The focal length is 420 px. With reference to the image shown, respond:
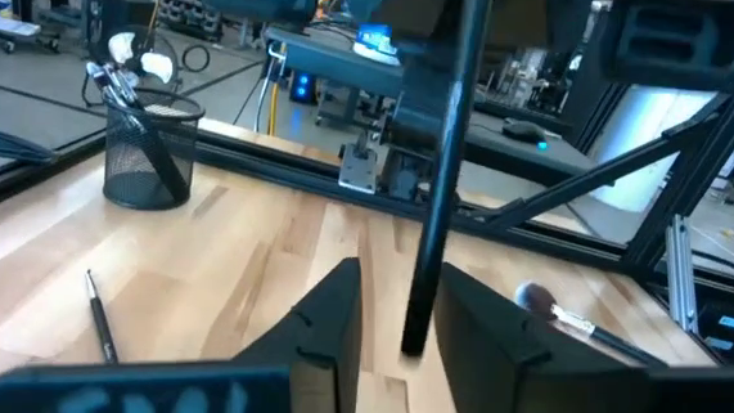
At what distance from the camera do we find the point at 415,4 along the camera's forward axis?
0.397 ft

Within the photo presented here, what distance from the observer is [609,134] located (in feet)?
11.962

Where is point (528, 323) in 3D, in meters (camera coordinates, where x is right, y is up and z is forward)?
(0.028, -0.020, 0.071)

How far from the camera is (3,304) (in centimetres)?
26.4

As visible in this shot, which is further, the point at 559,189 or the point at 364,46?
the point at 364,46

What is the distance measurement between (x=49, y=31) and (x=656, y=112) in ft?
16.268

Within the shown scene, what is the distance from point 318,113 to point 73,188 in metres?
3.227

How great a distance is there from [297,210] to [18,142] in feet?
0.888

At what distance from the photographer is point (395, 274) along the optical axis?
427 millimetres

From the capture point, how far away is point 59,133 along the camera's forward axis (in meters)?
2.254

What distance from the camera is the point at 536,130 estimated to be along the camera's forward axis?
95.7cm

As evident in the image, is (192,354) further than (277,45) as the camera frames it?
No

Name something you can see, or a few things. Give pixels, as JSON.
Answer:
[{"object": "black-handled brush", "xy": [436, 202]}]

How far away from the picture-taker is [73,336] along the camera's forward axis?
25.7 cm

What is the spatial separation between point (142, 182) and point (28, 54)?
12.888 feet

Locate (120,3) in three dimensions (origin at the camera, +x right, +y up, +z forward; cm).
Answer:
(-192.8, 158.6, 320.0)

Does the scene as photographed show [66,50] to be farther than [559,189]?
Yes

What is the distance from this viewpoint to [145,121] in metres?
0.380
